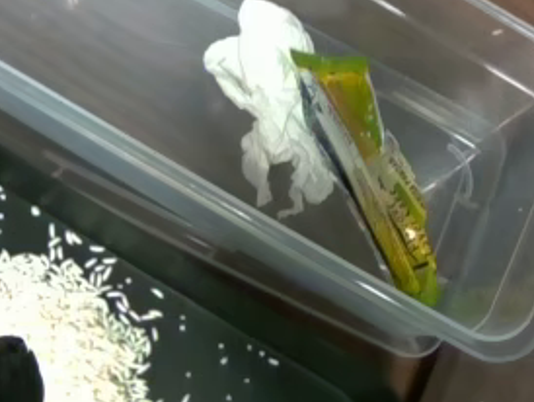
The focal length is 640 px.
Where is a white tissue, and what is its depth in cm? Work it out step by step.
Location: (248, 65)
Edge pixels: (241, 7), (311, 204)
Size in the image = sqrt((311 - 241)**2 + (204 - 7)**2) = 209 px
Actual size ~ 10.4 cm
Depth = focal length * actual size / size in the image = 640 * 10.4 / 209 = 31.8 cm
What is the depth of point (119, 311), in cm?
29.3
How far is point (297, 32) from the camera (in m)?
0.317
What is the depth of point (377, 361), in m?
0.309
